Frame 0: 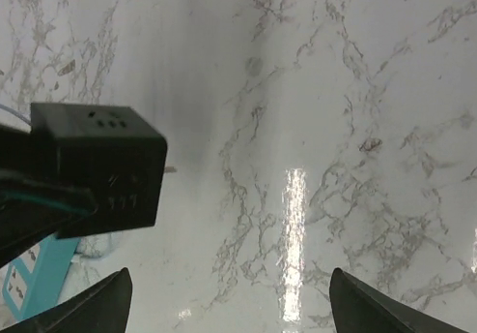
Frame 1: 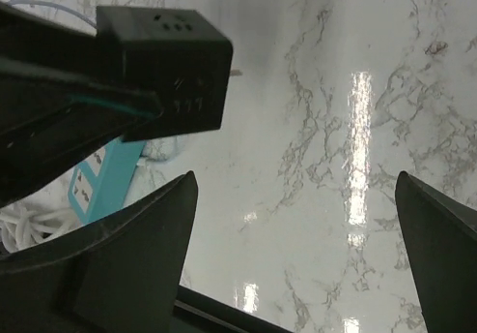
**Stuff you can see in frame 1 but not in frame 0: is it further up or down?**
down

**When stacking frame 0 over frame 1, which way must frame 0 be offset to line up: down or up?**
up

